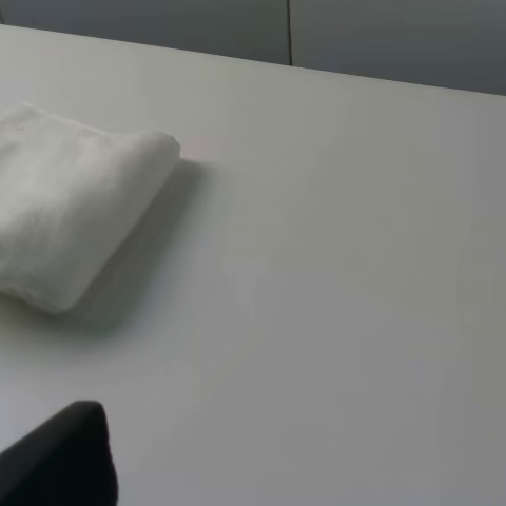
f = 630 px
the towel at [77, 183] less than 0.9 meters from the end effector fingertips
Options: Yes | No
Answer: Yes
